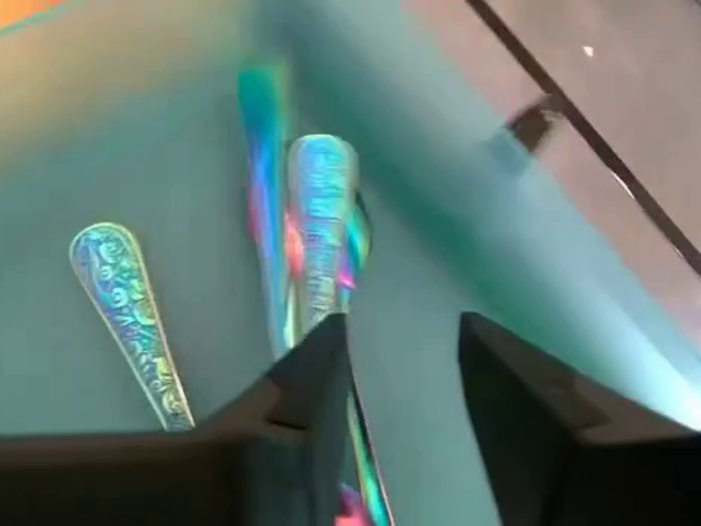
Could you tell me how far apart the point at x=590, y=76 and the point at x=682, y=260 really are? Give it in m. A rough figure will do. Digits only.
0.67
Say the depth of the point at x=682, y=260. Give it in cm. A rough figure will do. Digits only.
149
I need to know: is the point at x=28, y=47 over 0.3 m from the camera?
No.
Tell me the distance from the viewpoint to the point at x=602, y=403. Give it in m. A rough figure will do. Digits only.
0.06
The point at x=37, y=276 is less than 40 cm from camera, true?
Yes.
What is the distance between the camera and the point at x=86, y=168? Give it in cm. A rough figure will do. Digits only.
16
